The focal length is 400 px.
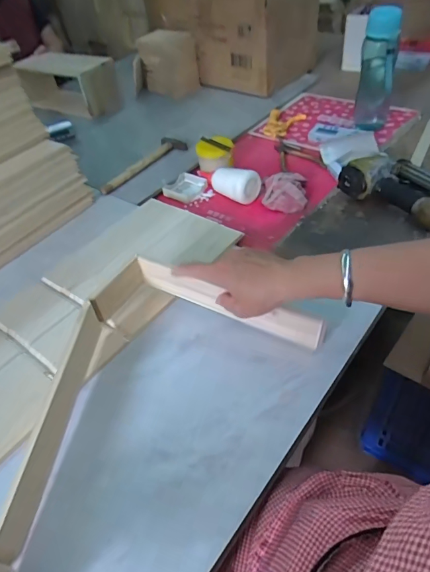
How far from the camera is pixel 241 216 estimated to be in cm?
77.1

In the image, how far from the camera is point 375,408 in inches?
40.19

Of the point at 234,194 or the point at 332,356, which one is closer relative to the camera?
the point at 332,356

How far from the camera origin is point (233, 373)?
508mm

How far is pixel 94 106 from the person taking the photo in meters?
1.17

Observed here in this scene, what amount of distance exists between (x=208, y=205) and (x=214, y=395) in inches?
17.86

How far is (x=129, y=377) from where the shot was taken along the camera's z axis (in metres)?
0.51

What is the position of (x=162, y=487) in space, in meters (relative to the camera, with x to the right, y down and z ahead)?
(-0.056, 0.213, 0.420)

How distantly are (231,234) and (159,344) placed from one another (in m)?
0.24

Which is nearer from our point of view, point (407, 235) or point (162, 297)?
point (162, 297)

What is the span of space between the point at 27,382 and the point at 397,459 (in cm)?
90.1

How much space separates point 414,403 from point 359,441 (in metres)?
0.21

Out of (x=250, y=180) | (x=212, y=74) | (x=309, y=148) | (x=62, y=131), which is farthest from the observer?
(x=212, y=74)

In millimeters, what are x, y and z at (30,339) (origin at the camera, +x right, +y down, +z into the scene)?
(-268, 77, 576)

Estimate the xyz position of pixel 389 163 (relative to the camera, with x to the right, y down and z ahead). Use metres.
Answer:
(0.325, -0.229, 0.740)

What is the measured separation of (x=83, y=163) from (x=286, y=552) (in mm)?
939

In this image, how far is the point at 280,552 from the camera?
0.39 m

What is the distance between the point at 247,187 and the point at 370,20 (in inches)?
17.20

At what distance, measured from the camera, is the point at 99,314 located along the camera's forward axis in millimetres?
542

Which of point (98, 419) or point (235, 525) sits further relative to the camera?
point (98, 419)

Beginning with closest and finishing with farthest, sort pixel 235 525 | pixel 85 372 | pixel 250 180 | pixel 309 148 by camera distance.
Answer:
1. pixel 235 525
2. pixel 85 372
3. pixel 250 180
4. pixel 309 148

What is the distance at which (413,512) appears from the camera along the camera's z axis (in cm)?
20.5

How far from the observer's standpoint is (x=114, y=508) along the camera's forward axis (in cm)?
41.0
